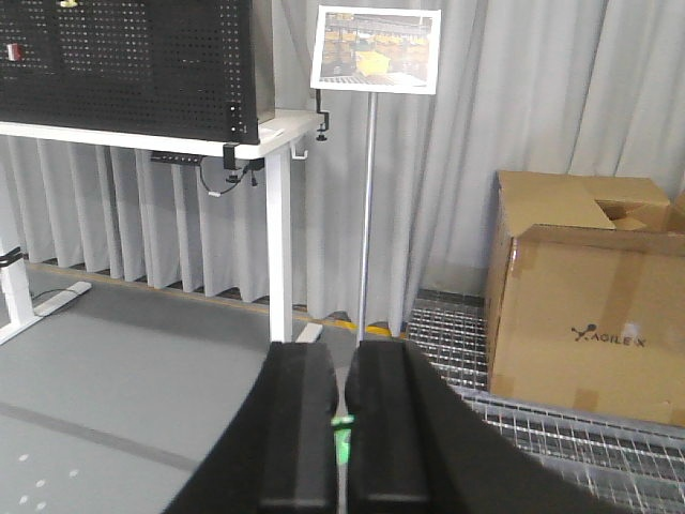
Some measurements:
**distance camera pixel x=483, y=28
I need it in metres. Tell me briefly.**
Looking through the camera, pixel x=483, y=28 is about 1.68 m away.

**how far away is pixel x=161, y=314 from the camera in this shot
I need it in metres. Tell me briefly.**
The photo places pixel x=161, y=314 at a depth of 2.10 m.

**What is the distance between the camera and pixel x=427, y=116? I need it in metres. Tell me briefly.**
Pixel x=427, y=116 has a depth from the camera of 1.76 m.

